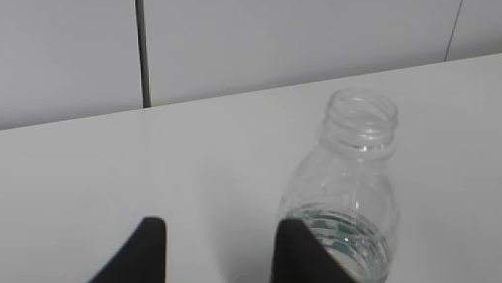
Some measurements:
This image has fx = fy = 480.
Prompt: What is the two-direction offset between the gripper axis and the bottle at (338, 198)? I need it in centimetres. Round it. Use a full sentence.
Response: To line the gripper up with the bottle at (338, 198) in its own frame, it should move 5 cm right and 4 cm down.

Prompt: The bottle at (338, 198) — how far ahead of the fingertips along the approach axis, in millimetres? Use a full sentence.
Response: The approach-axis offset between the TCP and the bottle at (338, 198) is 88 mm.

